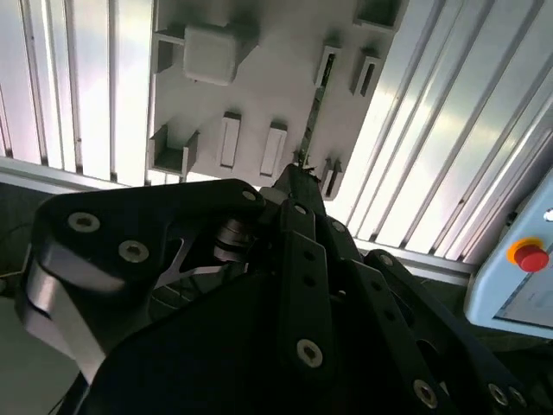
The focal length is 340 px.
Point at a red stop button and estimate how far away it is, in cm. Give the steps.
Location: (530, 257)
Edge pixels: (531, 245), (531, 271)
Apparent size = 271 - 245 = 26 px
Actual size ≈ 2.9 cm
Depth = focal length · actual size / apparent size = 340 · 2.9 / 26 = 37.9 cm
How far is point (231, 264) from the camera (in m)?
0.11
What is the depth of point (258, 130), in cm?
35.0
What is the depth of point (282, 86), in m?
0.33
